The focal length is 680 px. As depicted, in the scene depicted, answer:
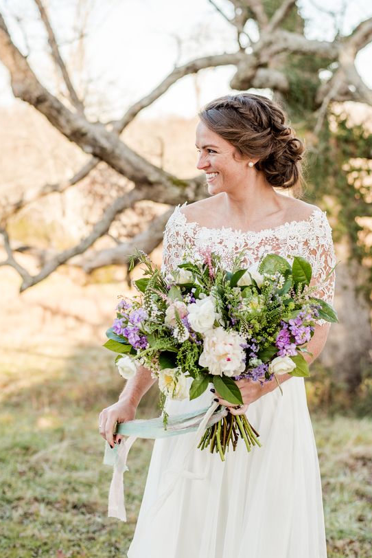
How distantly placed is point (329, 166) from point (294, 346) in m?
6.30

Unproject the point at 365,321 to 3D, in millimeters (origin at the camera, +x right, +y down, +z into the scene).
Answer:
(2162, 509, 8108)

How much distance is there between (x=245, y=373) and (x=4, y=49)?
463 centimetres

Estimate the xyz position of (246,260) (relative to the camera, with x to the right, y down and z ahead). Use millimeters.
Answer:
(225, -71, 2522)

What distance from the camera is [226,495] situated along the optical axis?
8.06 ft

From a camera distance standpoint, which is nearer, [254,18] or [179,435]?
[179,435]

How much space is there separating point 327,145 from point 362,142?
40cm

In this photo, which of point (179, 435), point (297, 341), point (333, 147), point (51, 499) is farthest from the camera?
point (333, 147)

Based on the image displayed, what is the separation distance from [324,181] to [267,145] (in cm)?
550

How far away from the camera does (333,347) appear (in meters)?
7.90

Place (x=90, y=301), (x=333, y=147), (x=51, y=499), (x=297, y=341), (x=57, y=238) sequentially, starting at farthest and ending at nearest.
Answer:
1. (x=57, y=238)
2. (x=90, y=301)
3. (x=333, y=147)
4. (x=51, y=499)
5. (x=297, y=341)

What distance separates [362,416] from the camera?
7617 mm

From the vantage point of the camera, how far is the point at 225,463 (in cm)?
246

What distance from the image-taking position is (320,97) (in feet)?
25.2

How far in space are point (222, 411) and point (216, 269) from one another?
486mm

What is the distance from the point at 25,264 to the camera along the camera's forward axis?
46.0 feet

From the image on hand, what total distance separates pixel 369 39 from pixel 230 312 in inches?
210

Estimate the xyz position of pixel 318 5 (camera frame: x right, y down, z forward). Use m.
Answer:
(1.34, -2.75, 6.82)

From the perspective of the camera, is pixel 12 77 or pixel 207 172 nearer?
pixel 207 172

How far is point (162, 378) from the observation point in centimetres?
203

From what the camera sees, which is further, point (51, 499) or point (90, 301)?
point (90, 301)

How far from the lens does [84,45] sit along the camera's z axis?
1358 cm

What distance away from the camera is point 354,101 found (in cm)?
721
